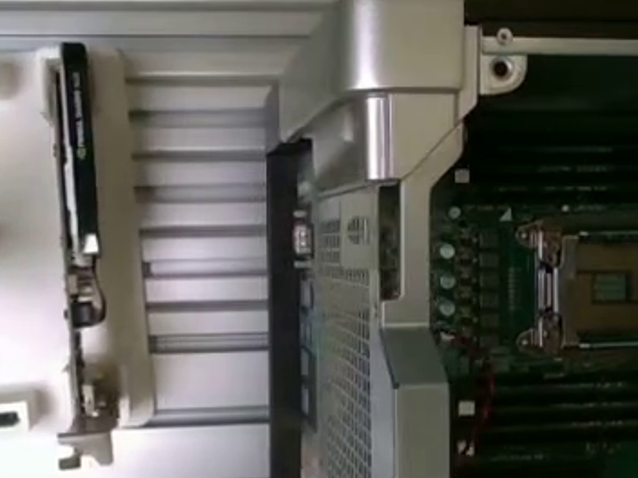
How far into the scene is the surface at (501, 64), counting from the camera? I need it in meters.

I'd estimate 0.229 meters.

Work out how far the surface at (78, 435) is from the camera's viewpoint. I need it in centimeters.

About 24.2 centimeters.

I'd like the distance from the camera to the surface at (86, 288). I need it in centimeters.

I'd say 28.9 centimeters.

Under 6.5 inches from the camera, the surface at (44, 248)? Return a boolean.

false

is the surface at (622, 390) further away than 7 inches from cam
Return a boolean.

true

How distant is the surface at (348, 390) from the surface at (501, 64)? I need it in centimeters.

It comes to 12.7 centimeters.

